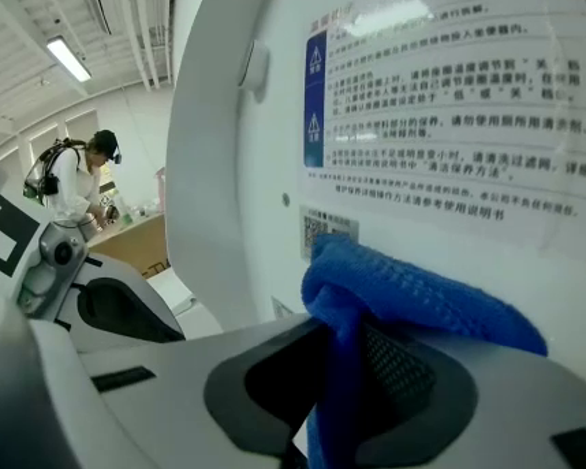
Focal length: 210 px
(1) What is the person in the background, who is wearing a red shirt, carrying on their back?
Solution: The shirt is white; they're carrying a backpack.
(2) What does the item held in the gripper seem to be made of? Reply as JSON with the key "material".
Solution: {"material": "fabric"}
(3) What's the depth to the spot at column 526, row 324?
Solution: 4.7 centimetres
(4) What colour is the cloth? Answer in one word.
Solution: Blue
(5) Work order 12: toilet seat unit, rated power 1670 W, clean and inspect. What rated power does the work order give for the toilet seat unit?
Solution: 1670 W
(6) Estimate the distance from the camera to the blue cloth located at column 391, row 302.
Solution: 8.6 centimetres
